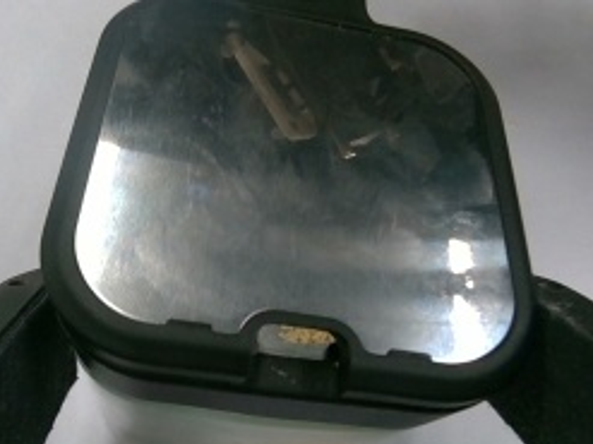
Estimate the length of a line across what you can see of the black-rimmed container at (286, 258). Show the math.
Real size ≈ 6.7 cm
Opposite edges: (51, 211), (528, 266)
Size in the image = √((528 − 51)² + (266 − 211)²) = 480 px
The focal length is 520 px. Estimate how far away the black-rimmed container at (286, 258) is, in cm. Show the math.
Distance from the camera = focal length × real size ÷ size in the image = 520 × 6.7 ÷ 480 = 7.3 cm
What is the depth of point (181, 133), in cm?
7.7
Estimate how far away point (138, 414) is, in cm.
8.5
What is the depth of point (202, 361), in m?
0.064
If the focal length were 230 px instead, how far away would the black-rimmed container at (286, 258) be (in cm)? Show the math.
Distance from the camera = focal length × real size ÷ size in the image = 230 × 6.7 ÷ 480 = 3.2 cm
